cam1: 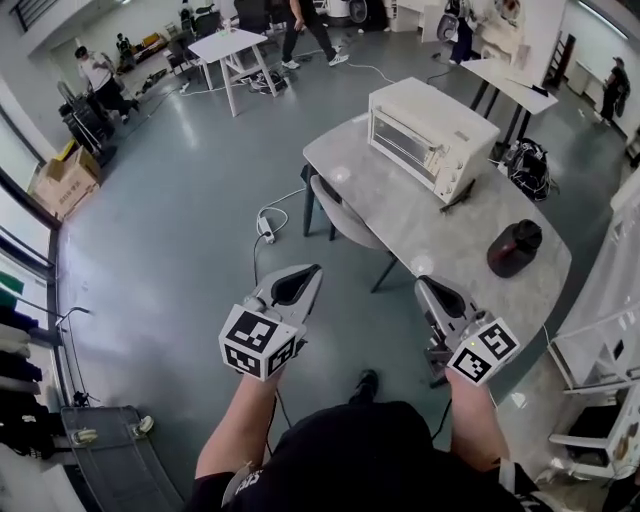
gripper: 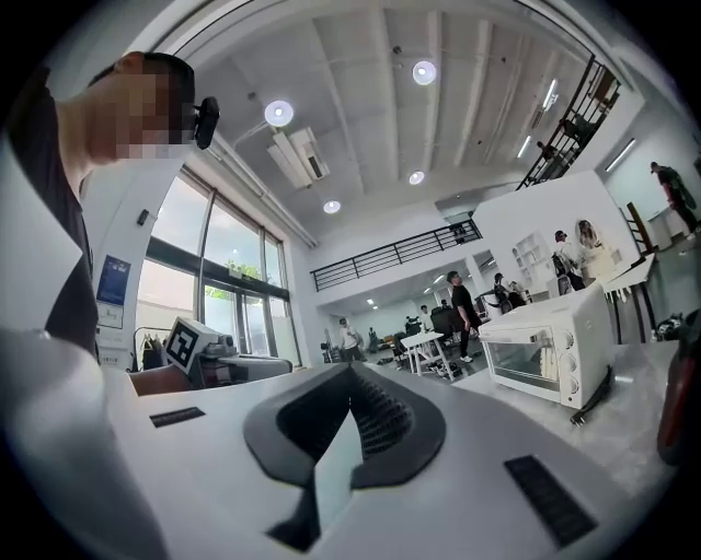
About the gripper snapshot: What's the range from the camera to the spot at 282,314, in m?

Its depth is about 4.14 m.

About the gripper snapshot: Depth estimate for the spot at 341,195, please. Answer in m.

About 5.67 m.

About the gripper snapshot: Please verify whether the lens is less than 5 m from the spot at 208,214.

Yes.

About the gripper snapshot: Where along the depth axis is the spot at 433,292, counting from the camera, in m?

The camera is 7.00 m from the spot at 433,292.

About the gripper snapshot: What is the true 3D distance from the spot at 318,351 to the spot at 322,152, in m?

5.72 m or so.

